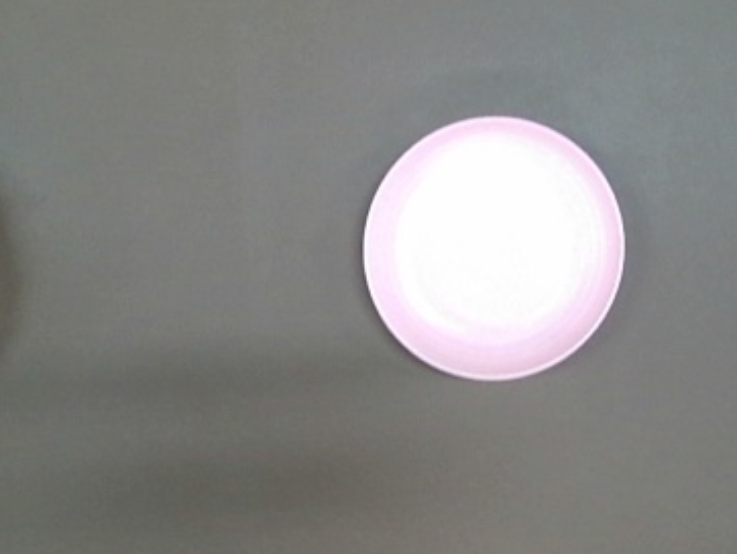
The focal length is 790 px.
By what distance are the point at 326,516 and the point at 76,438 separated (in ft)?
0.707

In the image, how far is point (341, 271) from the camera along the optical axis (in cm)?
62.9

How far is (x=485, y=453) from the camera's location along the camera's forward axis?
24.75 inches

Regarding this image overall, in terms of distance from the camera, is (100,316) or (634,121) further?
(100,316)

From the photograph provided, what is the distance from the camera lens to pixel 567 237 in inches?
23.86

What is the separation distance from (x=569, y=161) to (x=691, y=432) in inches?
9.46

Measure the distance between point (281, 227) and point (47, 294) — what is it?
7.76 inches

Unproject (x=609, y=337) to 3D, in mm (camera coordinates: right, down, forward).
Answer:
(192, 48, 616)

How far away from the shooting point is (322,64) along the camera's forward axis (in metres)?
0.621

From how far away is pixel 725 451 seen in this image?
2.017ft

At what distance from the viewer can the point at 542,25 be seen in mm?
607

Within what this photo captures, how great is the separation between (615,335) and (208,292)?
32.6 centimetres

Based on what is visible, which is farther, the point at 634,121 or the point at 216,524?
the point at 216,524

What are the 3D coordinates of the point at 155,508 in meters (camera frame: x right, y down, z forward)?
(-0.177, 0.193, 0.651)

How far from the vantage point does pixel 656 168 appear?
0.607m

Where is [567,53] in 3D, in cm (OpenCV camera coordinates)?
(15.1, -16.9, 60.7)

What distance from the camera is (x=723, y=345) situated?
2.002 ft

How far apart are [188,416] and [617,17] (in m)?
0.458

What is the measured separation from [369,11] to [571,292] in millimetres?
263

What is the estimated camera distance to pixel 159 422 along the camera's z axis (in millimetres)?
646
